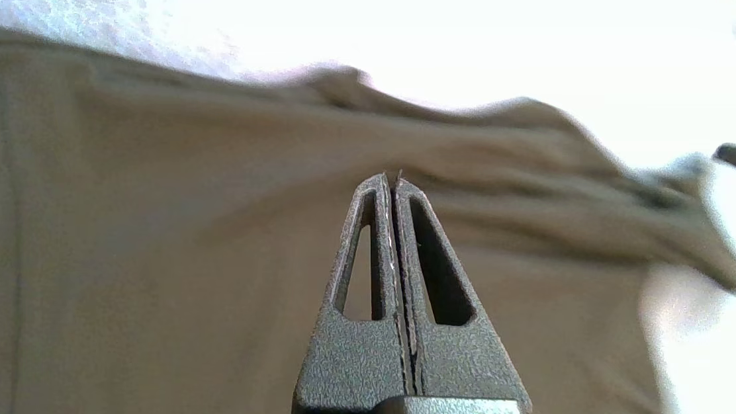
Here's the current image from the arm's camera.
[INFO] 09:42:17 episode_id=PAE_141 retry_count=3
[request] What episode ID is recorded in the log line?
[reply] The episode ID recorded is PAE_141.
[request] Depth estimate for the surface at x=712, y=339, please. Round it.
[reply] ~43 centimeters
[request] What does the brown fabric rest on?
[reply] A bright white surface
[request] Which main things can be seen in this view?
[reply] Gripper fingers, brown cloth, white surface
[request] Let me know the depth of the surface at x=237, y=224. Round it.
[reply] ~25 centimeters
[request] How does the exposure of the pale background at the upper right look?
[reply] Overexposed and washed out
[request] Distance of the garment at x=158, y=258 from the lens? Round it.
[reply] ~23 centimeters
